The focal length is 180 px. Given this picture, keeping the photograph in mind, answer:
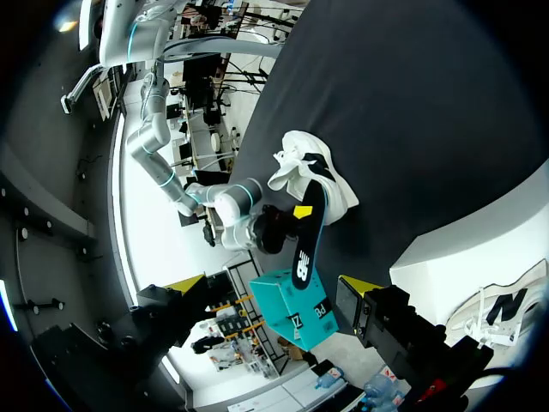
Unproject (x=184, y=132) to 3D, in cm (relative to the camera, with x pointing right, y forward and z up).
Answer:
(-202.5, 350.2, 177.4)

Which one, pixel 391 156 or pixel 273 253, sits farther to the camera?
pixel 273 253

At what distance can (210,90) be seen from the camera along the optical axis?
111.95 inches

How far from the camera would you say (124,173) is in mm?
2904

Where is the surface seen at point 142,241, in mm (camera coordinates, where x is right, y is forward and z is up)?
(-2457, 2748, -587)

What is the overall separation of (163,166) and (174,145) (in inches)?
141.18

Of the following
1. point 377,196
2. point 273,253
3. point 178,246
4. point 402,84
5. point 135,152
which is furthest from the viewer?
point 178,246

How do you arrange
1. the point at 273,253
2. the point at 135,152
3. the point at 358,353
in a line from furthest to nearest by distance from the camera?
the point at 358,353
the point at 135,152
the point at 273,253

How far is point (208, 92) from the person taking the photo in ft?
9.158

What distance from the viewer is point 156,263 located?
9.003 feet

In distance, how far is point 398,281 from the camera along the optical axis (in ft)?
0.652

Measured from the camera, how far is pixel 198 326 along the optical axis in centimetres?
259.8

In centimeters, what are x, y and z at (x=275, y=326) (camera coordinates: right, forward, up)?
(1.5, 80.0, -59.9)

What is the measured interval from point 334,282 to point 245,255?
3.075 meters

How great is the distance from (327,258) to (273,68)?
69.1 cm

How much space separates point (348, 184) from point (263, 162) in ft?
1.422

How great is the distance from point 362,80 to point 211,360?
407.0 centimetres

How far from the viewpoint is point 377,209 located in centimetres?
35.1

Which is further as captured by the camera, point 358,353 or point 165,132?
point 358,353

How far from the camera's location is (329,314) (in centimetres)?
55.9

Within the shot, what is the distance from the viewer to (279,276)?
0.679m

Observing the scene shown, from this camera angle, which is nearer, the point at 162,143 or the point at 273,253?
the point at 273,253

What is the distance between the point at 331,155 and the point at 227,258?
3.207m
